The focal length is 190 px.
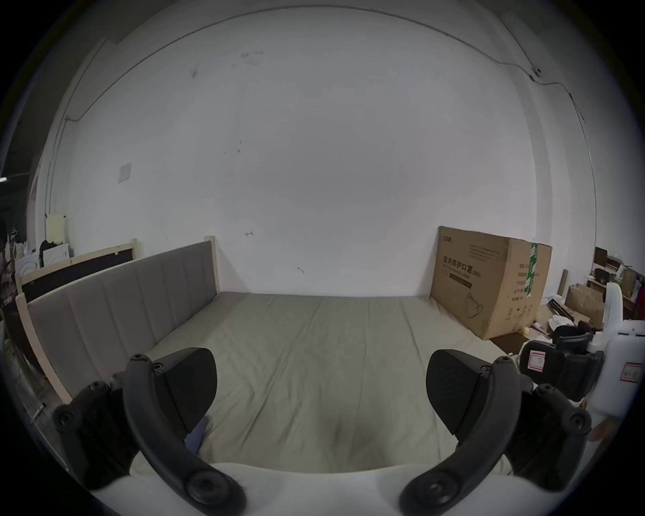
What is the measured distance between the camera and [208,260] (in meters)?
1.04

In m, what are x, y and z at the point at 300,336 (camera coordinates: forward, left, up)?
(0.767, 0.097, -0.329)

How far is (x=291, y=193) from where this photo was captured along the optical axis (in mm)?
1090

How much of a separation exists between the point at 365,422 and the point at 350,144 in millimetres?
1303

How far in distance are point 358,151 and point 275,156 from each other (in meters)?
0.51

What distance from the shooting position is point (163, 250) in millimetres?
1135

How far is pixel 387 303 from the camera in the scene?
3.651 feet

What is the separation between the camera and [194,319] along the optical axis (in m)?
0.80

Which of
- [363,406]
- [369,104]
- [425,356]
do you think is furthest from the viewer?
[369,104]

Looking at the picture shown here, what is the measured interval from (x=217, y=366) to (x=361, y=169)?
3.990ft

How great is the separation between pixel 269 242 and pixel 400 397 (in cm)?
104.3

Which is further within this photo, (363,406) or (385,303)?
(385,303)

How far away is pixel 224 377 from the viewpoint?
1.596 feet

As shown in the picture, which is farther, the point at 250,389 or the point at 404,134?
the point at 404,134

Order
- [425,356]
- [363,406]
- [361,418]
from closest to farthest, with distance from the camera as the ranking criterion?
[361,418]
[363,406]
[425,356]

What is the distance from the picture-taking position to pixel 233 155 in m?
1.02

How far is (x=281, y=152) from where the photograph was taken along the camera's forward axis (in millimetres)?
1030

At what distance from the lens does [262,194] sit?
3.562 feet

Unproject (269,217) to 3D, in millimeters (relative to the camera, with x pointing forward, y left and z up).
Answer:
(1117, 325, 253)

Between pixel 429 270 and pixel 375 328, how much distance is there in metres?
0.67

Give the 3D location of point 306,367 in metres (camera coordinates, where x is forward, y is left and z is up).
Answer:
(0.580, 0.054, -0.368)

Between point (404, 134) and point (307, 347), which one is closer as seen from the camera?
point (307, 347)

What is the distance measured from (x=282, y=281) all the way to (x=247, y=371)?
0.71 m
